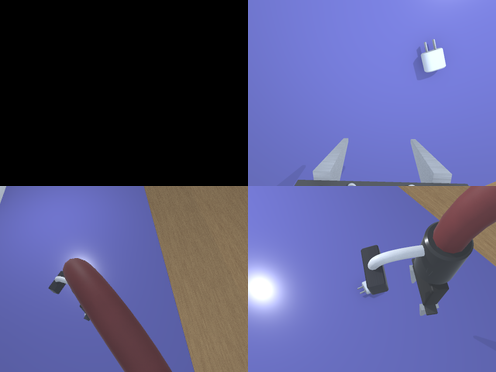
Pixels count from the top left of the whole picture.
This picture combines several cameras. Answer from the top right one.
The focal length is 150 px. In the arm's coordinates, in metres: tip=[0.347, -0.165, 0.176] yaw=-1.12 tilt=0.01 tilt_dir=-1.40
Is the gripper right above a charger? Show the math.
Charger: at (433, 58)
Where the gripper would land: (377, 101)
Gap right in the picture ≈ 0.082 m
Gap up in the picture ≈ 0.074 m
Picture right, in the arm's axes = (cos(yaw), sin(yaw)) = (cos(-1.12), sin(-1.12)) = (0.436, -0.900)
Picture up, in the arm's axes = (-sin(yaw), cos(yaw)) = (0.900, 0.436)
Move = gap right × picture right + gap up × picture up = 0.082 × (0.436, -0.900) + 0.074 × (0.900, 0.436) = (0.102, -0.042) m
New position = tip + move = (0.347, -0.165) + (0.102, -0.042) = (0.449, -0.207) m
Length of the move = √(0.102² + (-0.042)²) = 0.110 m
Lined up (within 0.02 m)? 0.110 ≥ 0.02, so no
